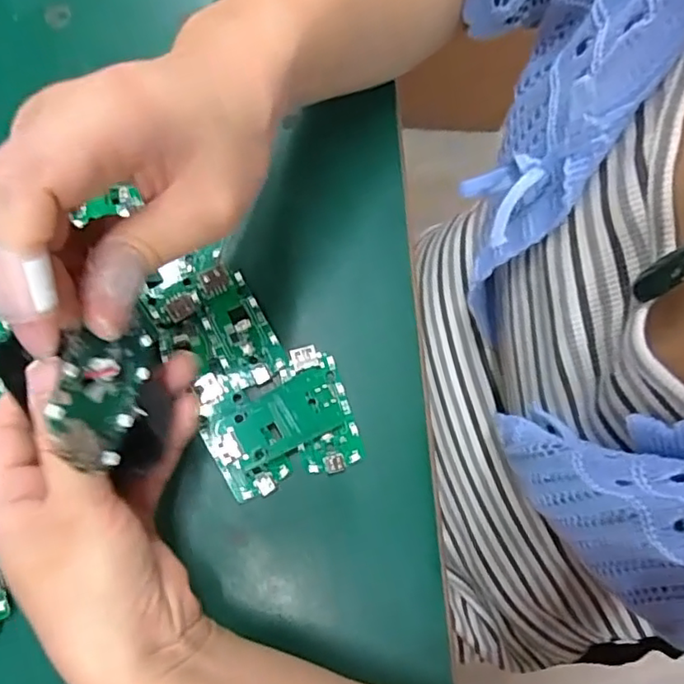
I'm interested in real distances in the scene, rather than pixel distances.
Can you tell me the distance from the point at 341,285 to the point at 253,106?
155 mm

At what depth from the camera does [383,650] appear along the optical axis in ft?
0.879

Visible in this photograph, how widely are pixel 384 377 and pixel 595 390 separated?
12.8 centimetres

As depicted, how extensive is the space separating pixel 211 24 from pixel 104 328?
0.118 meters

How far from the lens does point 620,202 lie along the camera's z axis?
238 mm

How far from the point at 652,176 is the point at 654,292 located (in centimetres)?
4.2

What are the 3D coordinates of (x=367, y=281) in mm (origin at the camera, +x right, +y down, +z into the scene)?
(12, -31, 350)

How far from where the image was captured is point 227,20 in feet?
0.733

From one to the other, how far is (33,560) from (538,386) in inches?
8.37

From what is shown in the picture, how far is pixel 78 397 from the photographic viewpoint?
0.172 metres

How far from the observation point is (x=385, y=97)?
0.332m

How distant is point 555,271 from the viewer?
0.868 ft

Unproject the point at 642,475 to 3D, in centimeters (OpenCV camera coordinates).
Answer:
(9.4, 4.4, 19.4)

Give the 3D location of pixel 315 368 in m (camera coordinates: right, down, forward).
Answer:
(-0.015, 0.016, 0.301)

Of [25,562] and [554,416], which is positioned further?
[554,416]

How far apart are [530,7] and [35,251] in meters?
0.278

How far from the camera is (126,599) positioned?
174 mm

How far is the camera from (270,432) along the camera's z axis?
11.20 inches

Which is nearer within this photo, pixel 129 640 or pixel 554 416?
pixel 129 640

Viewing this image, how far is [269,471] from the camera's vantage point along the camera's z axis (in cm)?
28.4
